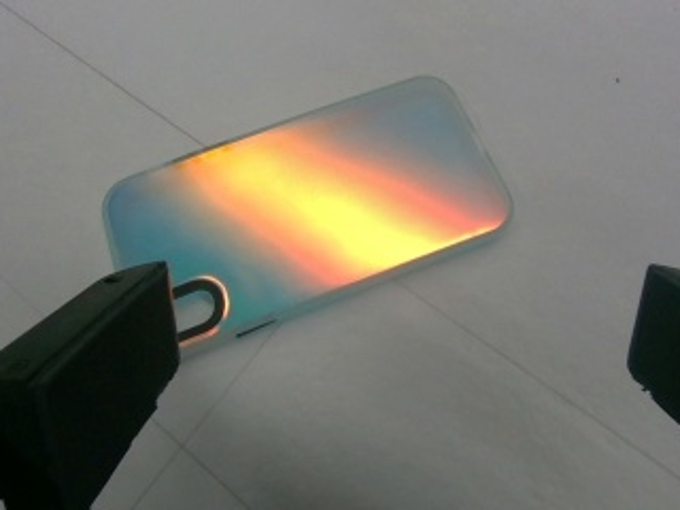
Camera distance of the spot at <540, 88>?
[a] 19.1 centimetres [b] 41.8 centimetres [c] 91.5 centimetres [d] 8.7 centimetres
[a]
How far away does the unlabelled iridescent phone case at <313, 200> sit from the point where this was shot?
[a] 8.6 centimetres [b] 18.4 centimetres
[b]
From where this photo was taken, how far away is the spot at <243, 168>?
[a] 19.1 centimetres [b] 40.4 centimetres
[a]
